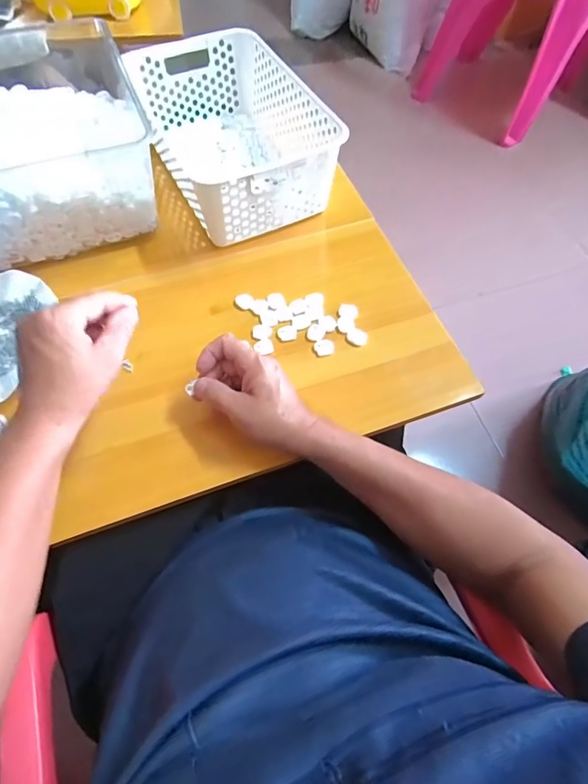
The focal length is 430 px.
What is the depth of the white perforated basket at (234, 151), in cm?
60.5
